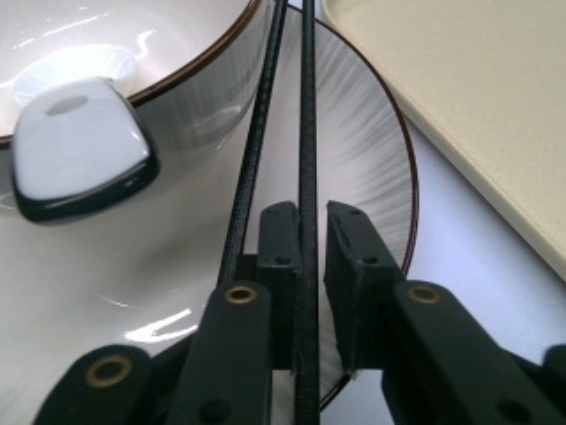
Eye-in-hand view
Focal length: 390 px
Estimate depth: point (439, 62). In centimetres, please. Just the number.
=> 17.7
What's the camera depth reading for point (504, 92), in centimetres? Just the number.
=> 16.8
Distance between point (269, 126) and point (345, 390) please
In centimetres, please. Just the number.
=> 9.8
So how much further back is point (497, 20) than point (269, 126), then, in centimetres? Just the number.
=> 3.8
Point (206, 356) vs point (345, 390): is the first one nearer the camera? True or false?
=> true
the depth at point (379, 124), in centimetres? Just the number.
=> 13.0
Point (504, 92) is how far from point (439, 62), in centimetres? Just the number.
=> 3.1
